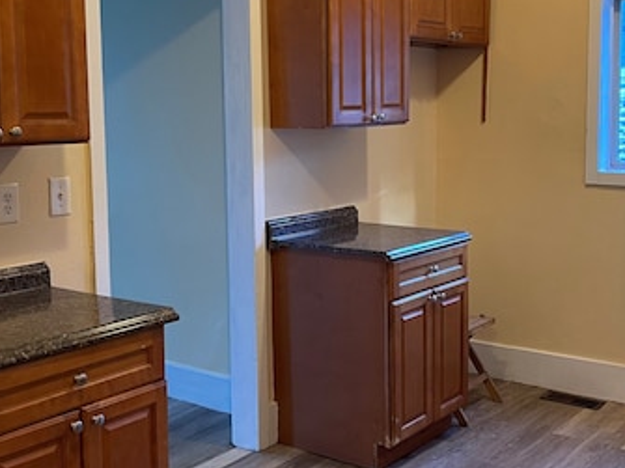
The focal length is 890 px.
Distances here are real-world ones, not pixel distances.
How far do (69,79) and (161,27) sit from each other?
1796 millimetres

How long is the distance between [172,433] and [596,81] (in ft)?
8.46

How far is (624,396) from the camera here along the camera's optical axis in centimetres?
435

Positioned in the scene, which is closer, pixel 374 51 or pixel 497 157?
pixel 374 51

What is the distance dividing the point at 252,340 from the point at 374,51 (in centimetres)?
132

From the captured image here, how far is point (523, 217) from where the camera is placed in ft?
15.0

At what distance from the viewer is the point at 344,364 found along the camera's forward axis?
3.62 meters

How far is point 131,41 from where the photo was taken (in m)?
4.39

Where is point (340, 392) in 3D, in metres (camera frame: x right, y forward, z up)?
(0.11, 3.65, -0.64)

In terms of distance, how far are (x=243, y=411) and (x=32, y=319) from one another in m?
1.56

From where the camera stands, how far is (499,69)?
457 cm

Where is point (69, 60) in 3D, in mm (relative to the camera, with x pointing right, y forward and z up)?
(-689, 2540, 494)

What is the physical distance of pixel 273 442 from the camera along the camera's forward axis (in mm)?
3883

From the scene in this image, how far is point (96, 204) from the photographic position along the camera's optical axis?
9.89 feet

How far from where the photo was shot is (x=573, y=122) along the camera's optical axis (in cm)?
435

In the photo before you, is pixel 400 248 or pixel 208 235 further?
pixel 208 235

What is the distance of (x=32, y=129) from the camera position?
2468 millimetres

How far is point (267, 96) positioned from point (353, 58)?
1.26 ft

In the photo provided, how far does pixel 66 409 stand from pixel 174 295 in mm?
2175

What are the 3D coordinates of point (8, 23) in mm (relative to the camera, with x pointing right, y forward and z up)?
(-806, 2368, 559)
